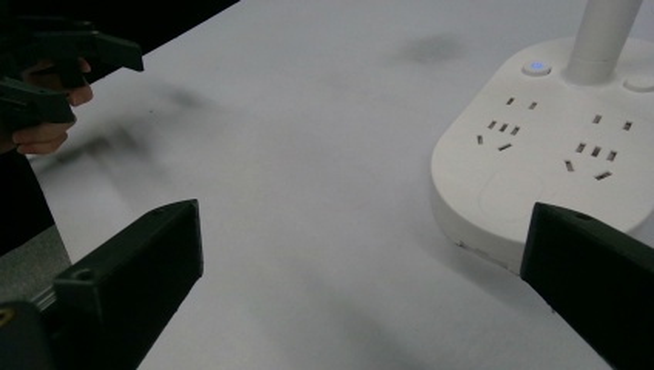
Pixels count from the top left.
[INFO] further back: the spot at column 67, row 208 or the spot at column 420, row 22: The spot at column 420, row 22
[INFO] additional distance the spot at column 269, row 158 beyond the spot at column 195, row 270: 18.6 centimetres
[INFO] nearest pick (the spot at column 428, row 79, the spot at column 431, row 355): The spot at column 431, row 355
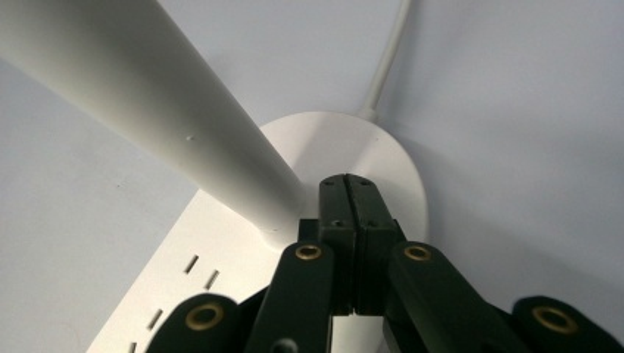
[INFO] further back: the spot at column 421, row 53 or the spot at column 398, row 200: The spot at column 421, row 53
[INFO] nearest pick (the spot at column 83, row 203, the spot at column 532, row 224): The spot at column 532, row 224
